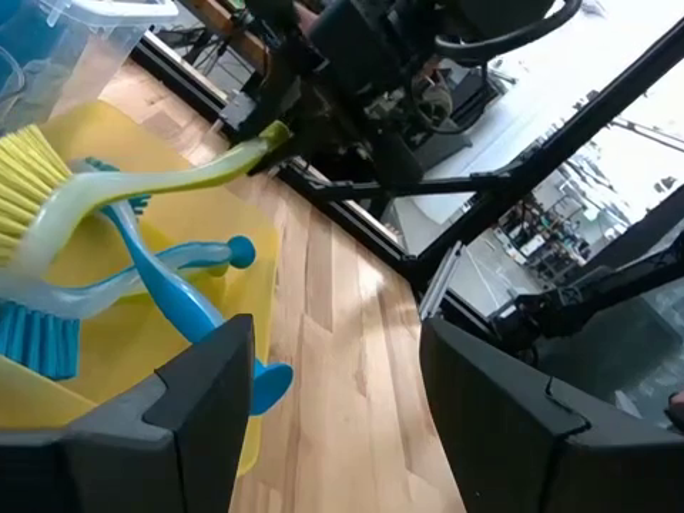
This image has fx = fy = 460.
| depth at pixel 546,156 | 75.3 cm |
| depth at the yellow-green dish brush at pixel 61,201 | 19.9 cm |
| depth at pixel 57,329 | 20.5 cm |
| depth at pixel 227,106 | 73.3 cm |
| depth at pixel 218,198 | 40.1 cm |
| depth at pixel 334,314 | 53.3 cm |
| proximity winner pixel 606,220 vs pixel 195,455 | Pixel 195,455 |
